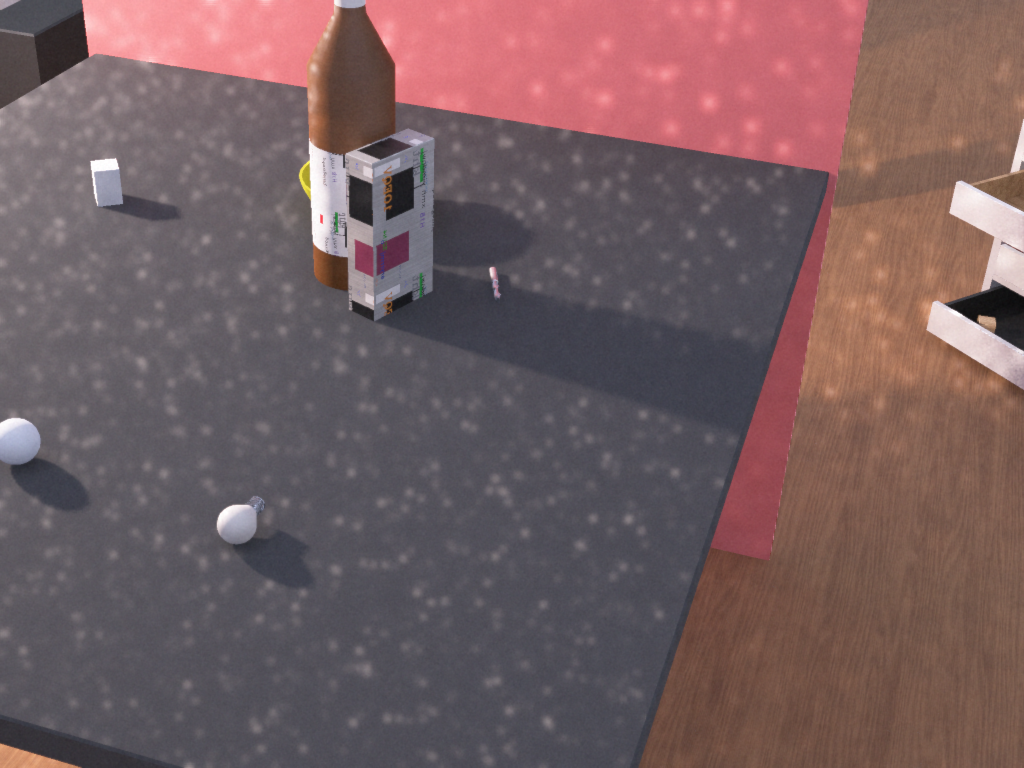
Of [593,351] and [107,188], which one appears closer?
[593,351]

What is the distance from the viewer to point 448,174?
1.78 meters

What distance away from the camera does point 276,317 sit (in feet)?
4.81

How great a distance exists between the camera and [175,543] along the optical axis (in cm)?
115.8

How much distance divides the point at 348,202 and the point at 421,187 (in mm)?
78

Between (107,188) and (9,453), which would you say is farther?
(107,188)

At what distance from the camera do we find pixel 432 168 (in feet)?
4.75

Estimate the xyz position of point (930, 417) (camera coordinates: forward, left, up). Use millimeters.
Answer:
(2525, -735, -59)

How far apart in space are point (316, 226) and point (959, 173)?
2.33 m

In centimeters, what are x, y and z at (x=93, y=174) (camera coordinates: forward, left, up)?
(164.8, 48.0, 24.0)

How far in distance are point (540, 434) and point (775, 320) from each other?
1.103ft

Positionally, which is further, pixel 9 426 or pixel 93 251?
pixel 93 251

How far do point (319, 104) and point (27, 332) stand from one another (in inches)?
14.43

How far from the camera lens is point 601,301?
1.52 metres

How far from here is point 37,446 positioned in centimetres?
123.0

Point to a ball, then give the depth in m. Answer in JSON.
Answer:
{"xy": [18, 441], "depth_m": 1.215}

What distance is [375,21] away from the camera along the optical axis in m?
1.92

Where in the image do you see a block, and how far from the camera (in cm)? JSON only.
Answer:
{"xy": [107, 182], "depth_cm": 165.2}

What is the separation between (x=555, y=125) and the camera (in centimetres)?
191.8
